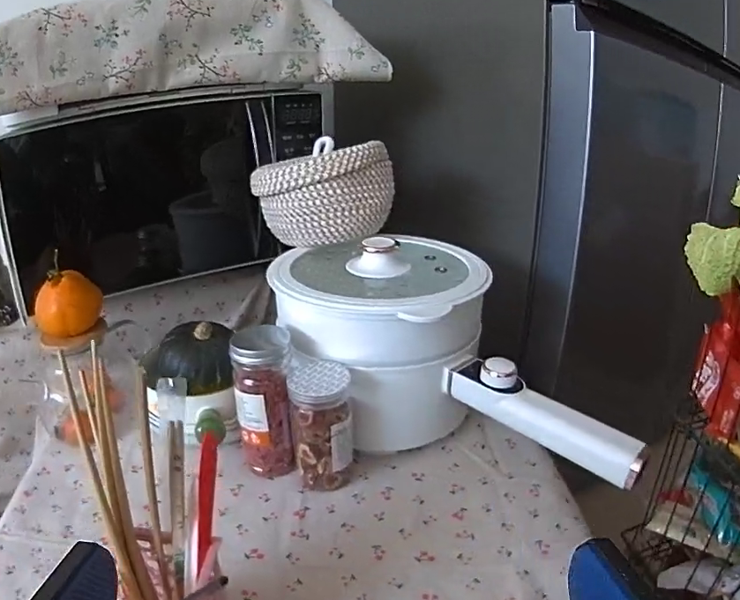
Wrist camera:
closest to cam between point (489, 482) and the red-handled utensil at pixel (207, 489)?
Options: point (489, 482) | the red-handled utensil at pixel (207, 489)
the red-handled utensil at pixel (207, 489)
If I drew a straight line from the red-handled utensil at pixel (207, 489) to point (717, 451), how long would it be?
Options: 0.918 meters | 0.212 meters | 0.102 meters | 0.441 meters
0.441 meters
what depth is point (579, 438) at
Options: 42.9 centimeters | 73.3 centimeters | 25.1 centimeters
42.9 centimeters
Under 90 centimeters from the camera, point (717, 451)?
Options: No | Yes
Yes
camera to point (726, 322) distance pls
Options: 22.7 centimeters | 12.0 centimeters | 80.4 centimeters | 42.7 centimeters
42.7 centimeters
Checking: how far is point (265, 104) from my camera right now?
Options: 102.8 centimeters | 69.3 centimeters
69.3 centimeters
